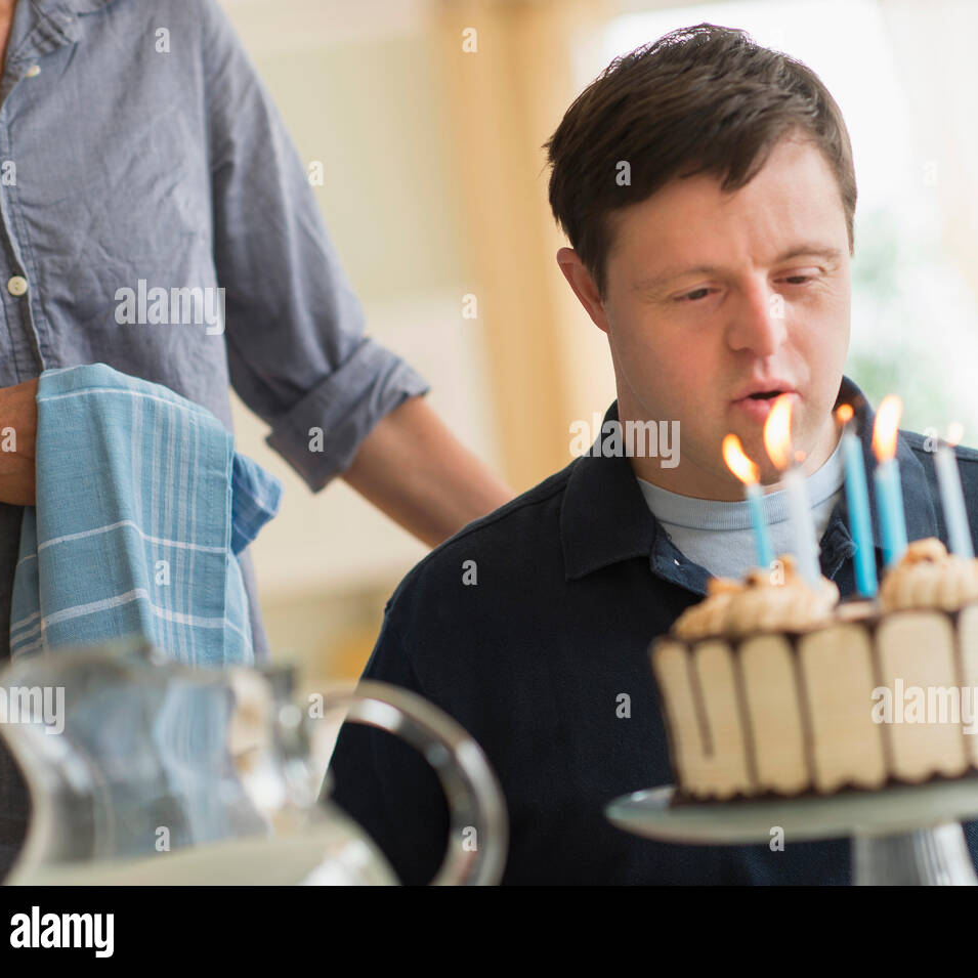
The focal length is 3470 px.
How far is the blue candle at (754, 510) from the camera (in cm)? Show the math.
Edge pixels: (731, 434), (771, 567)
Physical span ≈ 8.6 cm
Span in the image = sqrt((771 - 731)^2 + (567 - 434)^2) = 139 px
Depth = focal length * physical span / span in the image = 3470 * 8.6 / 139 = 214.7 cm
